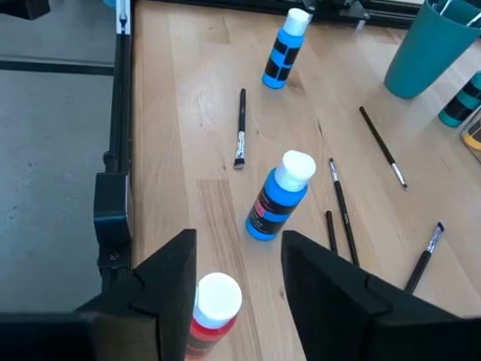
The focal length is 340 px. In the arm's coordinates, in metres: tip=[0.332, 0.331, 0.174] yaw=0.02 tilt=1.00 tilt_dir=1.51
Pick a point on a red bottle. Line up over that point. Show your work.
Red bottle: pixel (212, 311)
Going straight down, the gripper lands at: (207, 325)
Error right in the image ≈ 0.001 m
Error up in the image ≈ 0.006 m
Image right, in the arm's axes = (cos(yaw), sin(yaw)) = (cos(0.02), sin(0.02)) = (1.000, 0.020)
Image up, in the arm's axes = (-sin(yaw), cos(yaw)) = (-0.020, 1.000)
Move = error right × image right + error up × image up = 0.001 × (1.000, 0.020) + 0.006 × (-0.020, 1.000) = (0.001, 0.006) m
New position = tip + move = (0.332, 0.331) + (0.001, 0.006) = (0.333, 0.337) m
Length of the move = √(0.001² + 0.006²) = 0.006 m
Already lined up (within 0.02 m)? 0.006 < 0.02, so yes
